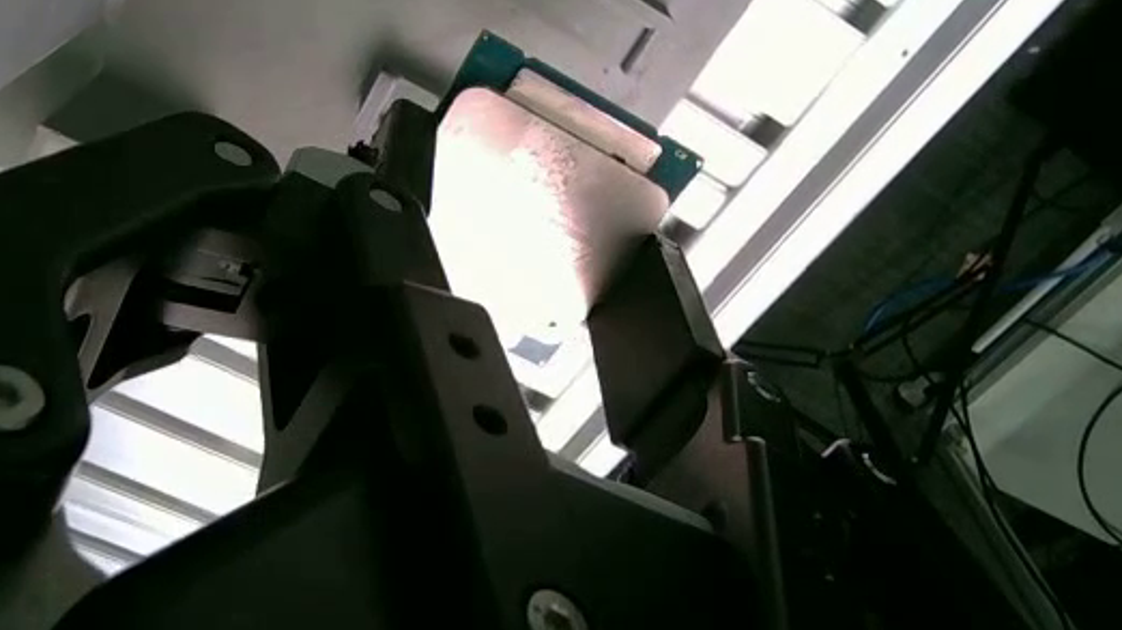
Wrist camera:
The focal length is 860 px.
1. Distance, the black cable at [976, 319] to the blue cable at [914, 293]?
approx. 17.5 centimeters
